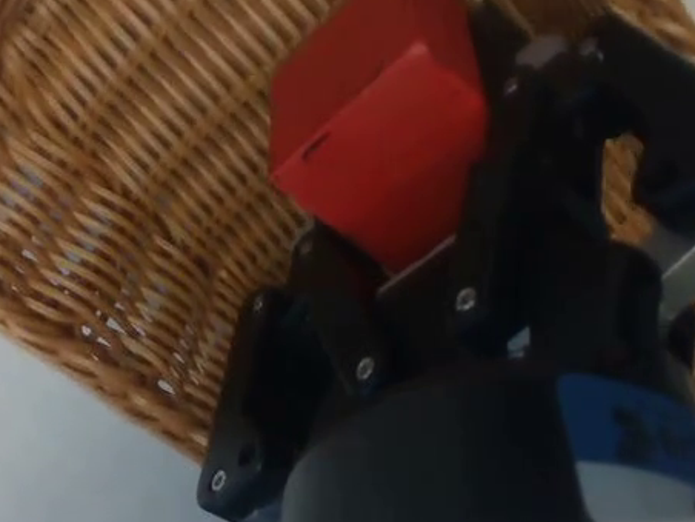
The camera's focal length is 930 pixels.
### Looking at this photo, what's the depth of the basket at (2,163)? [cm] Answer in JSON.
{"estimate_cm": 26}

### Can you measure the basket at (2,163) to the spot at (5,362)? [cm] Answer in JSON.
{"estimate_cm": 11}

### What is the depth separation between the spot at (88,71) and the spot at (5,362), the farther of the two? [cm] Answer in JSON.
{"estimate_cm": 8}

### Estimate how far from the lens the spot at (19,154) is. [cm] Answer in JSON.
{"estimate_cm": 26}

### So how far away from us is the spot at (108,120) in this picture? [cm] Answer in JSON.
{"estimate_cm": 27}

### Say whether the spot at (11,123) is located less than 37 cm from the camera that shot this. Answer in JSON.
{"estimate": true}

